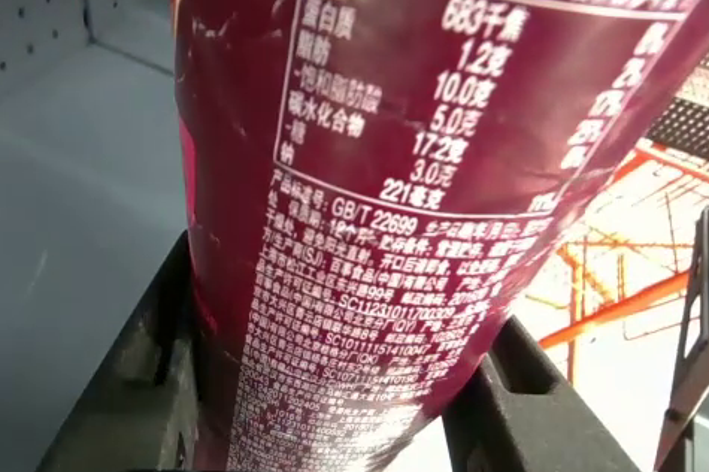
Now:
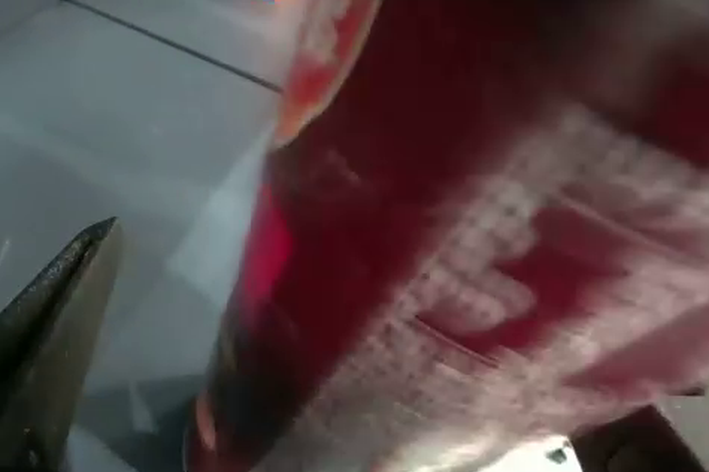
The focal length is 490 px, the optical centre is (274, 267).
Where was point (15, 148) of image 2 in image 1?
[51, 174]
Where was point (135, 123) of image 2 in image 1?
[152, 151]
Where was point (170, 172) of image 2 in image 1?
[183, 194]
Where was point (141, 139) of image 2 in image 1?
[157, 165]
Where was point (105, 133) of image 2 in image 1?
[127, 160]
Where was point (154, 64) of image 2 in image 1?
[169, 99]
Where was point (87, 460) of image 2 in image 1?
hidden
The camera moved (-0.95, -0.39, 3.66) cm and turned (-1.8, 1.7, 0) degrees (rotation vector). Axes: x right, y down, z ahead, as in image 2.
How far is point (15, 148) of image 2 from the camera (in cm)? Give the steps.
Match in image 1: (51, 174)
Lens distortion: small
With the camera's turn undone = (51, 174) rotated by (1.8, -1.7, 0) degrees = (32, 157)
Shift in x = 32 - 15 = 17 px
Pixels from centre = 32 - 274 = -242 px
Depth = (focal length * move right - pixels from centre * move ahead) / shift = (490 * (-0.95) - (-242) * 3.66) / 17 = (-465.5 - (-885.72)) / 17 = 420.22 / 17 = 24.7 cm
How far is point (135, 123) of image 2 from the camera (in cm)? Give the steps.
Match in image 1: (152, 151)
Lens distortion: small
With the camera's turn undone = (152, 151) rotated by (1.8, -1.7, 0) degrees = (135, 134)
Shift in y = 134 - 123 = 11 px
Pixels from centre = 134 - 267 = -133 px
Depth = (focal length * move down - pixels from centre * move ahead) / shift = (490 * (-0.39) - (-133) * 3.66) / 11 = (-191.1 - (-486.78)) / 11 = 295.68 / 11 = 26.9 cm
